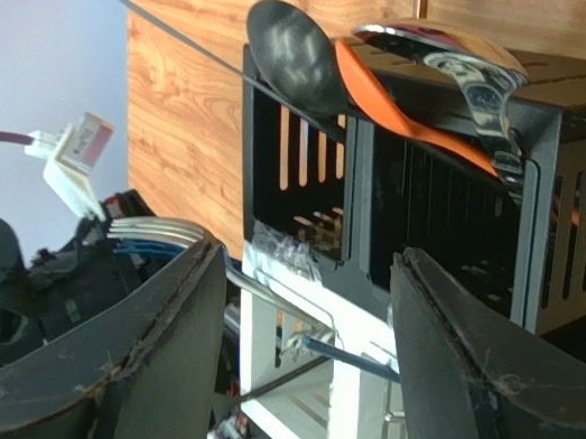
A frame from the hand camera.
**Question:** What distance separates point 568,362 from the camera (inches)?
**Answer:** Maybe 3.3 in.

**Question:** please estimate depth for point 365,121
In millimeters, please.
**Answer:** 298 mm or so.

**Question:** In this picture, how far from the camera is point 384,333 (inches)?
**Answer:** That's 12.4 in.

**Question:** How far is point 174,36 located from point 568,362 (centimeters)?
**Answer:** Best guess: 65.0 cm.

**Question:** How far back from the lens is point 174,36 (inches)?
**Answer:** That's 27.1 in.

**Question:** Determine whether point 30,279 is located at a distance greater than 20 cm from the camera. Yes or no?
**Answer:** yes

